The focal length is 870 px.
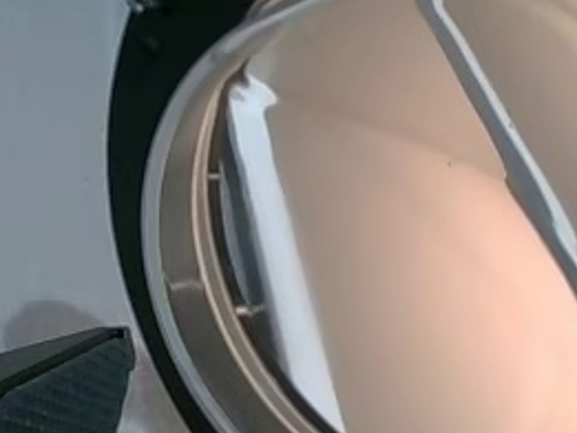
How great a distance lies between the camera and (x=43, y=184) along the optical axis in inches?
34.99

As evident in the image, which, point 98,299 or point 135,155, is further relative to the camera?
point 98,299

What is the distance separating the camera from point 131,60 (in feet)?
1.539

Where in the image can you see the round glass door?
(443,222)

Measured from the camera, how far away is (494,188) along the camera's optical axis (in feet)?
1.089

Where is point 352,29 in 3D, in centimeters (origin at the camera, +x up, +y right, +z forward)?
(7.5, 2.6, 35.0)

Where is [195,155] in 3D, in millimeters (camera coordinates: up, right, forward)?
(26, -40, 390)

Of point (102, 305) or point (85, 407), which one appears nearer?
point (85, 407)

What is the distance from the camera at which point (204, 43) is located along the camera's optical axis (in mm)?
437

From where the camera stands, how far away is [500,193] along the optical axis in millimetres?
331

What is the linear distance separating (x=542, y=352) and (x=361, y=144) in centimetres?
11.3

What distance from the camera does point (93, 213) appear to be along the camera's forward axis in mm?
890

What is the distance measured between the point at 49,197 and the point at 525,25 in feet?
2.134

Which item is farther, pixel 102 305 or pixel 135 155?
pixel 102 305

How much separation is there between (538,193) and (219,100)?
143 millimetres

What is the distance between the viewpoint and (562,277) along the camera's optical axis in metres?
0.323

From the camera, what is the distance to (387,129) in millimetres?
352

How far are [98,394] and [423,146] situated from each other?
257mm
